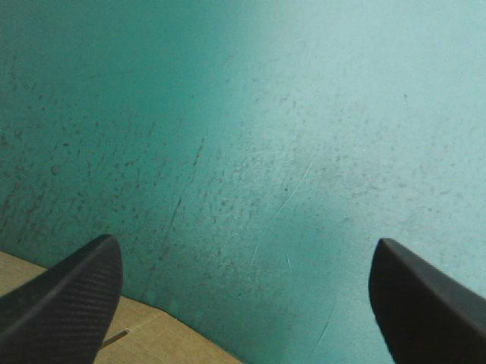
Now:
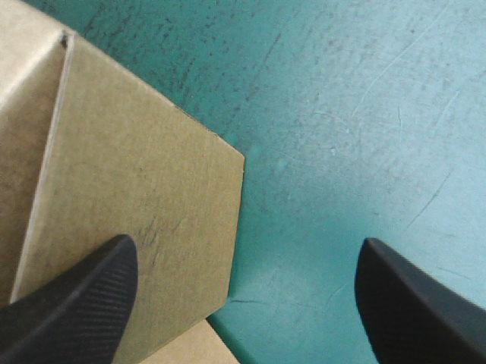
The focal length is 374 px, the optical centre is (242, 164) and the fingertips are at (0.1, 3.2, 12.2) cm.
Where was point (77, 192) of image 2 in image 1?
out of view
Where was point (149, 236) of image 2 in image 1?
out of view
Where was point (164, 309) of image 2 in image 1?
out of view
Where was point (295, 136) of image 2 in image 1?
[207, 287]
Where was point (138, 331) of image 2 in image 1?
out of view
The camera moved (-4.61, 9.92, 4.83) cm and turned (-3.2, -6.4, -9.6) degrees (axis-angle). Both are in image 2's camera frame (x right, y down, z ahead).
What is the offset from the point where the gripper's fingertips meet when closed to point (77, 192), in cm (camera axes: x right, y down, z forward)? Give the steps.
Same point in image 1: out of view, so can't triangulate
Depth ≈ 10.3 cm
Right of the camera = (x − centre x) × depth / focal length = (77 − 242) × 10.3 / 374 = -4.5 cm
Down from the camera = (y − centre y) × depth / focal length = (192 − 164) × 10.3 / 374 = 0.8 cm
From the fingertips = (right, down, depth) − fingertips = (-4.5, 0.8, 10.3) − (0.1, 3.2, 12.2) = (-4.6, -2.4, -1.9) cm
Between the fingers? no
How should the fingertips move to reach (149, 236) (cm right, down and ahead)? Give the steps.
Same point in image 1: out of view, so can't triangulate
Depth ≈ 14.2 cm
Right of the camera = (x − centre x) × depth / focal length = (149 − 242) × 14.2 / 374 = -3.5 cm
Down from the camera = (y − centre y) × depth / focal length = (236 − 164) × 14.2 / 374 = 2.7 cm
From the fingertips = (right, down, depth) − fingertips = (-3.5, 2.7, 14.2) − (0.1, 3.2, 12.2) = (-3.6, -0.5, 2.0) cm
Between the fingers? no
